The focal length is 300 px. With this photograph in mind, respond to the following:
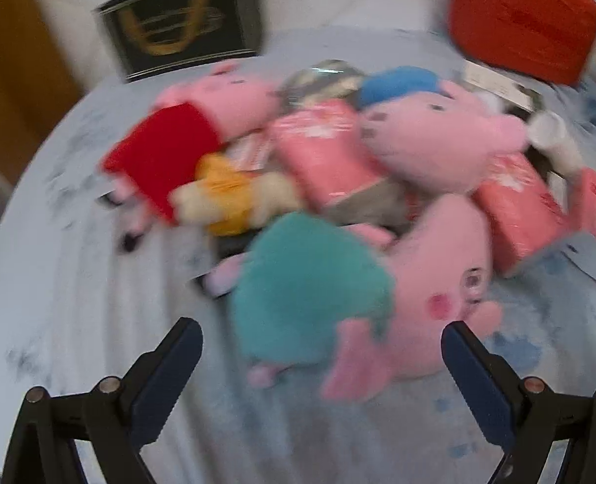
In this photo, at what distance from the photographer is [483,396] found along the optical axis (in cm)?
6.9

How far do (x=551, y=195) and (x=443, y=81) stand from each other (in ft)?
0.510

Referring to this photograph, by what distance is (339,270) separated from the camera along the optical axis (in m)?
0.169

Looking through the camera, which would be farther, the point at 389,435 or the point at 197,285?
the point at 197,285

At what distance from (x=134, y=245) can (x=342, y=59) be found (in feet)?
1.360

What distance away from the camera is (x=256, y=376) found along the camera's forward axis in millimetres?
222

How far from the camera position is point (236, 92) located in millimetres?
292

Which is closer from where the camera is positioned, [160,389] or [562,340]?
[160,389]

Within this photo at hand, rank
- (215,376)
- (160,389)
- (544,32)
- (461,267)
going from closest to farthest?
1. (160,389)
2. (461,267)
3. (215,376)
4. (544,32)

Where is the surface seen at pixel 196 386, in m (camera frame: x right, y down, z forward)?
(-0.084, 0.117, 0.219)

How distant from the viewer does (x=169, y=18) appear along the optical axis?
371 millimetres

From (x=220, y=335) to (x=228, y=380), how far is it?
38mm

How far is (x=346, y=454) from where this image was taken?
0.620 feet

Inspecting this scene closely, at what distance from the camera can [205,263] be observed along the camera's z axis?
27.0 cm

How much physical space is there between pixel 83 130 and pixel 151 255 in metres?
0.350

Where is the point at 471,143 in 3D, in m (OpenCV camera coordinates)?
(0.121, -0.069, 0.182)

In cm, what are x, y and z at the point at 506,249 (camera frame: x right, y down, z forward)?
(17.6, 0.7, 21.6)

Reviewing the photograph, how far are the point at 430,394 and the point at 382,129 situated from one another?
206 millimetres

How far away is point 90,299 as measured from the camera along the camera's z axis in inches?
10.37

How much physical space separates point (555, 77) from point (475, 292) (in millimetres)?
556

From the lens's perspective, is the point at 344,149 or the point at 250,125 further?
the point at 250,125

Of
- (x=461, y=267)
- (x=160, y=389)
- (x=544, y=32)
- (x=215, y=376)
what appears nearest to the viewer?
(x=160, y=389)

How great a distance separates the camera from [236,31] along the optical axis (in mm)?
409
